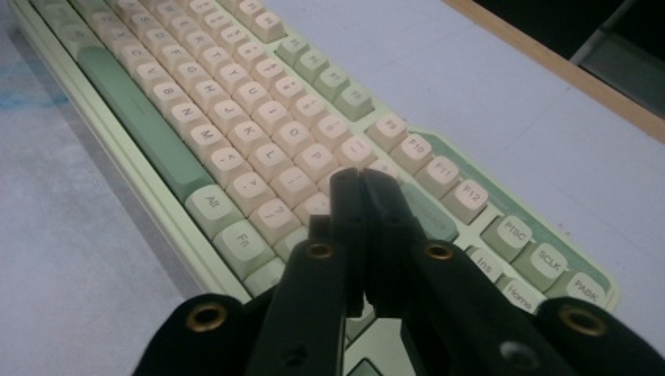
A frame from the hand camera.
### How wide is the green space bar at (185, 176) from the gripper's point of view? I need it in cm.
1.7 cm

